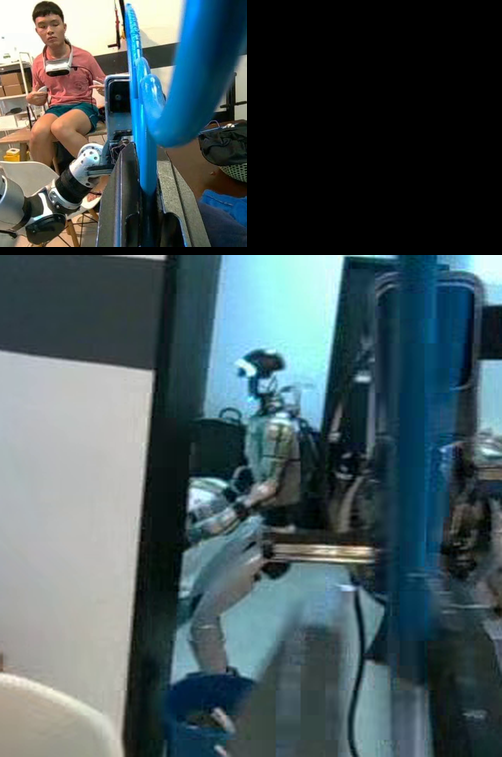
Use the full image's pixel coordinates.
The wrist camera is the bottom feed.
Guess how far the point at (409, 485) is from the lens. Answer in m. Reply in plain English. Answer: The point at (409, 485) sits about 0.090 meters away.
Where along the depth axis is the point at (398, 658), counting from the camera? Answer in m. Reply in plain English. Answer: Depth: 0.087 meters.
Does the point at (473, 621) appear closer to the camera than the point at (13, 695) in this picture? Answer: yes
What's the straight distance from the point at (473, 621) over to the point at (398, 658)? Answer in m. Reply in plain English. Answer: It comes to 0.012 meters.
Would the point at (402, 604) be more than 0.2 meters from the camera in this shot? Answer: no
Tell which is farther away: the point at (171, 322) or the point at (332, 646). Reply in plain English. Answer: Probably the point at (171, 322).
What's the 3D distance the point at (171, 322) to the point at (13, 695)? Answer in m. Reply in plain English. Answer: Estimated: 0.717 meters.
